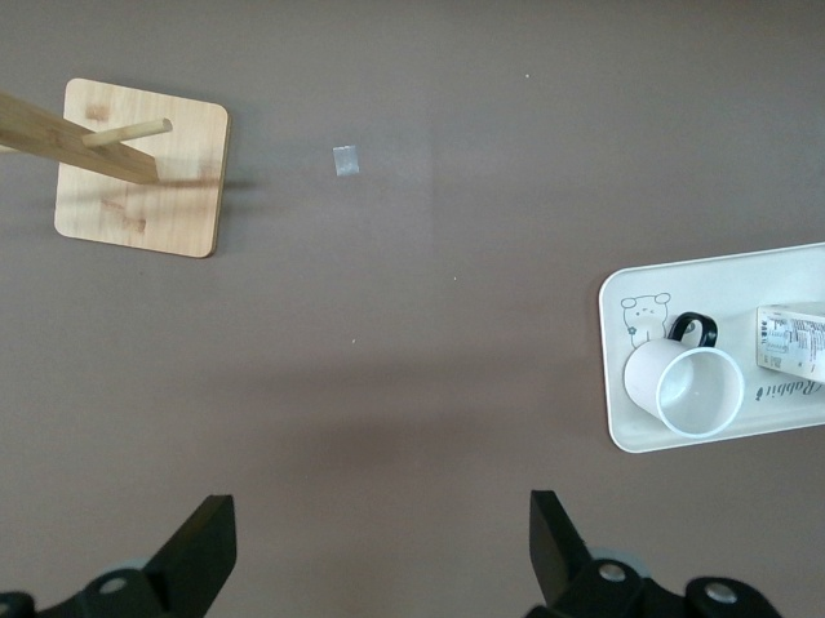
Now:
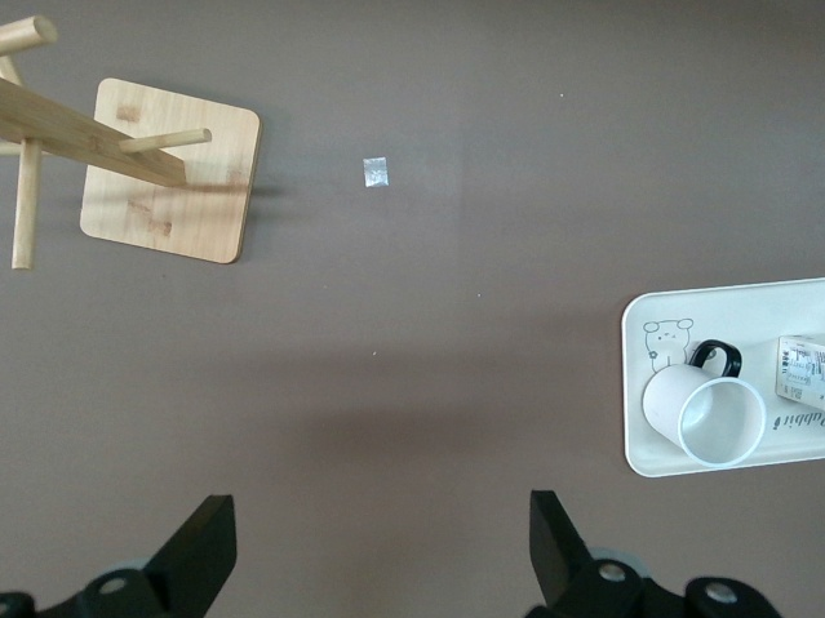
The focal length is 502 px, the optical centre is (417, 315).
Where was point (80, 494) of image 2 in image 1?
[68, 494]
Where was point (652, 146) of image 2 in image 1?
[620, 122]
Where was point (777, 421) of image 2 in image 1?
[760, 391]
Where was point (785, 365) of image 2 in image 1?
[764, 335]
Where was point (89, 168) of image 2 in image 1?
[60, 167]
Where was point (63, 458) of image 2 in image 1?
[50, 458]
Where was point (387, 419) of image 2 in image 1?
[370, 406]
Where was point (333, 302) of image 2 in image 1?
[310, 292]
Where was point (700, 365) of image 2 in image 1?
[679, 339]
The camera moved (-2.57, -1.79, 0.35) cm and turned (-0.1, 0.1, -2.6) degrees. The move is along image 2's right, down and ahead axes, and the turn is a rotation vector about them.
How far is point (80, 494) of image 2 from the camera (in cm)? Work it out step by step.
Same point in image 1: (68, 494)
Lens distortion: small
Corrected for the turn = (68, 494) rotated by (0.1, -0.1, 2.6) degrees = (59, 477)
Parallax in x = 59 - 80 = -21 px
Pixels from centre = 59 - 417 = -358 px
Depth = (focal length · move right - pixels from centre · move ahead) / parallax = (502 · (-2.57) - (-358) · 0.35) / (-21) = (-1290.14 - (-125.3)) / (-21) = -1164.84 / (-21) = 55.5 cm
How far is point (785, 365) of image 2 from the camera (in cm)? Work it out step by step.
Same point in image 1: (764, 335)
Lens distortion: small
Corrected for the turn = (764, 335) rotated by (0.1, -0.1, 2.6) degrees = (761, 350)
Parallax in x = 761 - 785 = -24 px
Pixels from centre = 761 - 417 = 344 px
Depth = (focal length · move right - pixels from centre · move ahead) / parallax = (502 · (-2.57) - 344 · 0.35) / (-24) = (-1290.14 - 120.4) / (-24) = -1410.54 / (-24) = 58.8 cm
